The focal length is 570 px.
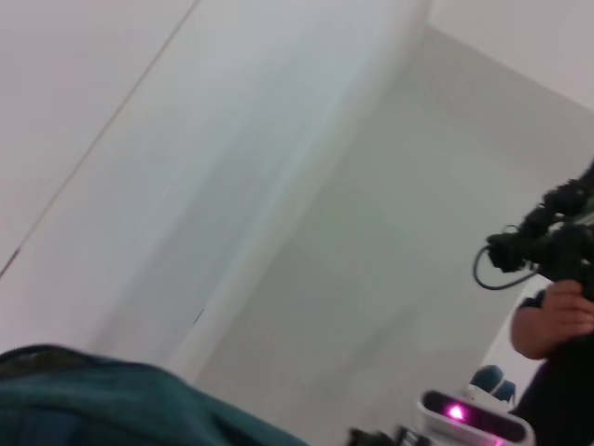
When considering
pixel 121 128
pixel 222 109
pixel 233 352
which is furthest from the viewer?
pixel 233 352

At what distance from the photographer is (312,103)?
120.1 cm

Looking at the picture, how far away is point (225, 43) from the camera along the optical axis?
2.477 feet

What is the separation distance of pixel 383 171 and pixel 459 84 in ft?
1.101

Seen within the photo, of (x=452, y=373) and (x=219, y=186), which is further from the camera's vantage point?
(x=452, y=373)

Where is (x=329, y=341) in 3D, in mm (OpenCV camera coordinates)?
(92, 332, 1597)

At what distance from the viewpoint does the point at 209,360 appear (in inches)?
61.72

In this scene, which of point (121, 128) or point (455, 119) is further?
point (455, 119)

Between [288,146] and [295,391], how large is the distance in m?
0.724

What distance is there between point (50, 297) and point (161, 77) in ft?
0.996

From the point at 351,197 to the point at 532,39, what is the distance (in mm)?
650

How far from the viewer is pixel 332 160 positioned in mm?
1590

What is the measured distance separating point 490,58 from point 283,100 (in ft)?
2.927

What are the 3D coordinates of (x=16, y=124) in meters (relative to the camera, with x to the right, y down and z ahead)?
(-0.249, -0.087, 0.508)

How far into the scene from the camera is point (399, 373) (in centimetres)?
160.2

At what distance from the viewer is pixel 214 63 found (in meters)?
0.759

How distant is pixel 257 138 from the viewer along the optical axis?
1036 millimetres

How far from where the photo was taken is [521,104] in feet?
5.473

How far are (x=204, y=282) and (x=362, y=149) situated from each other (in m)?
0.681

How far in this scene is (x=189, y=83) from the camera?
2.394ft

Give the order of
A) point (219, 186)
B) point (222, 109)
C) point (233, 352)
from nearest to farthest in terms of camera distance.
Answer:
1. point (222, 109)
2. point (219, 186)
3. point (233, 352)

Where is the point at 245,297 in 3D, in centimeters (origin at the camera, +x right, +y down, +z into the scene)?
(-14.2, 20.6, 157.2)
